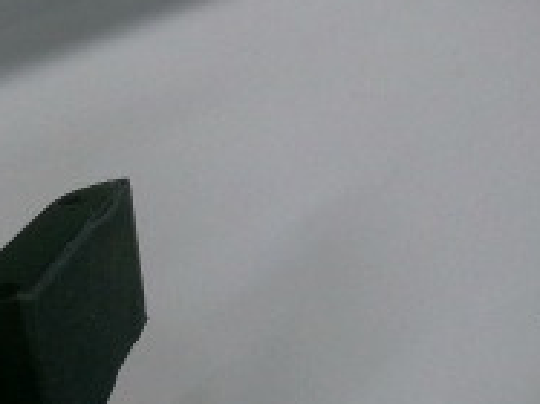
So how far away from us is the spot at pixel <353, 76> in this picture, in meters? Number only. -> 0.219
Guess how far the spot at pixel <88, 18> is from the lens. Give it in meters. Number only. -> 0.211
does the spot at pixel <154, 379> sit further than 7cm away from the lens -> Yes
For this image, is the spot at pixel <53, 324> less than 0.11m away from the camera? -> Yes
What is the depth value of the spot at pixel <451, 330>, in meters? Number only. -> 0.171
